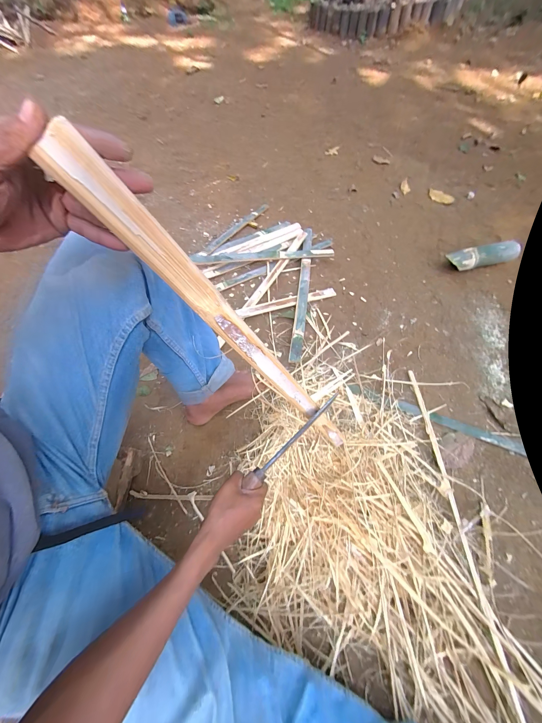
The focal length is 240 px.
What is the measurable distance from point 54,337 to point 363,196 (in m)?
1.355

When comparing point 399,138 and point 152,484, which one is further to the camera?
point 399,138

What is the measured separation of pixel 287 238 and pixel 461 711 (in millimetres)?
1272

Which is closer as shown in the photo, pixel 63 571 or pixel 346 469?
pixel 63 571

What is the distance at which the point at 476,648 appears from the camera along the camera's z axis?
44.0 centimetres

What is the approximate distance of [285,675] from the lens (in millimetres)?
359

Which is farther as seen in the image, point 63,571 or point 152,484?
point 152,484

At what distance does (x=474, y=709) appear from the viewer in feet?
1.386

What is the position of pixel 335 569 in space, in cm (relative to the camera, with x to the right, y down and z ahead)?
(12.5, 39.9, 46.6)

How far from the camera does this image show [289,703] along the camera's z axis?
1.111ft

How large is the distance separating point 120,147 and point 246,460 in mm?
583

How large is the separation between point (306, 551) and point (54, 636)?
383 mm

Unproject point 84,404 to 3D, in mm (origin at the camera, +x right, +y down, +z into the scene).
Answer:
(-264, 61, 343)

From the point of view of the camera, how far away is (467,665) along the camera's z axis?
44.6 centimetres

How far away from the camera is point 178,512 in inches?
21.59

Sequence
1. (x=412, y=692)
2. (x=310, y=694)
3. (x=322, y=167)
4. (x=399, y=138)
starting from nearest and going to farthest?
(x=310, y=694) < (x=412, y=692) < (x=322, y=167) < (x=399, y=138)

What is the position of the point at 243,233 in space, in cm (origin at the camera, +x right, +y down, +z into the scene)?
(-11.7, -53.8, 102.2)

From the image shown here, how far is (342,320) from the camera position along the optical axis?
82.1cm

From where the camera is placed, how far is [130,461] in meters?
0.543

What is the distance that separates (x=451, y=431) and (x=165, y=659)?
727 millimetres

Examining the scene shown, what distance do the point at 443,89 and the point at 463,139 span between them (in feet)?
2.255

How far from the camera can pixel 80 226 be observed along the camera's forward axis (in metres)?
0.222

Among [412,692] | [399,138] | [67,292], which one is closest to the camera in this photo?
[67,292]
